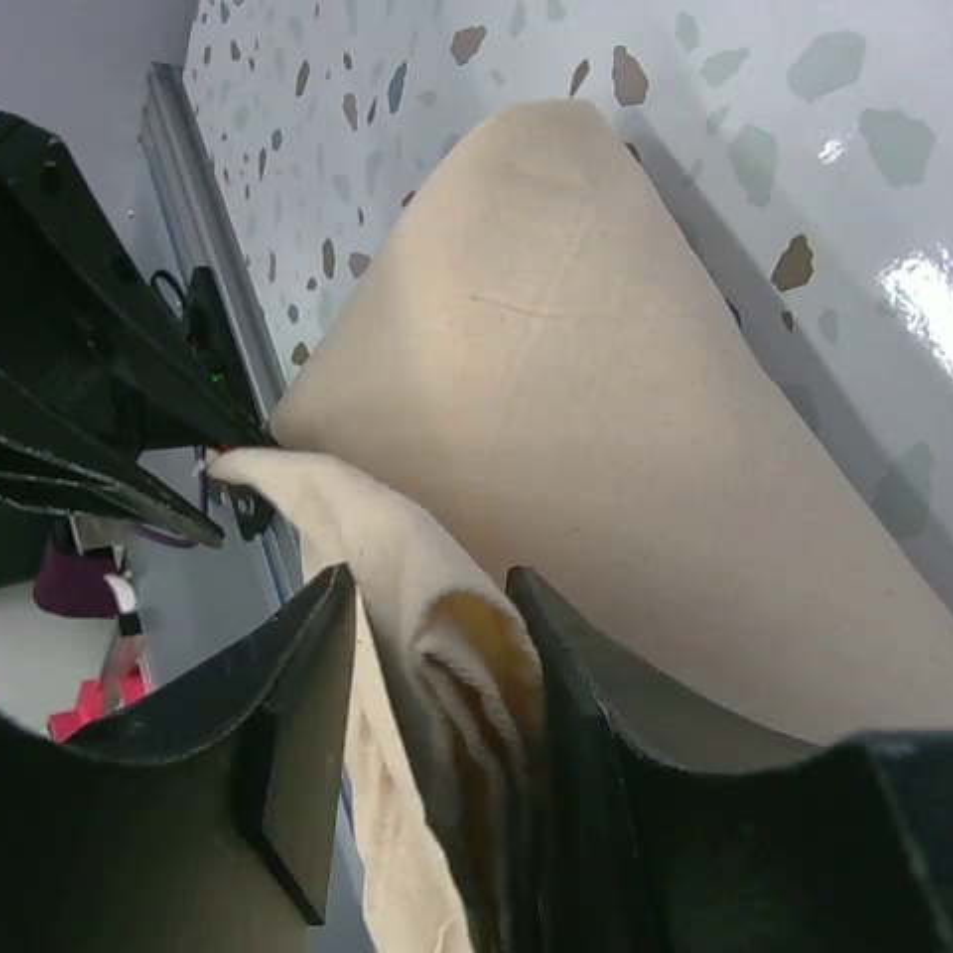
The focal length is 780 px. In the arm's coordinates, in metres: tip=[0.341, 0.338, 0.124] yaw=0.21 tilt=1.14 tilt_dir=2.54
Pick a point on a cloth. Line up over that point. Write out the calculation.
Cloth: pixel (445, 725)
Going straight down, the gripper lands at: (429, 582)
Offset right in the image ≈ 0.018 m
Offset up in the image ≈ -0.019 m
Image right, in the arm's axes = (cos(yaw), sin(yaw)) = (cos(0.21), sin(0.21)) = (0.978, 0.208)
Image up, in the arm's axes = (-sin(yaw), cos(yaw)) = (-0.208, 0.978)
Move = offset right × image right + offset up × image up = 0.018 × (0.978, 0.208) + (-0.019) × (-0.208, 0.978) = (0.022, -0.015) m
New position = tip + move = (0.341, 0.338) + (0.022, -0.015) = (0.363, 0.323) m
Distance to move = √(0.022² + (-0.015)²) = 0.027 m
Lined up before the move (within 0.02 m)? 0.027 ≥ 0.02, so no
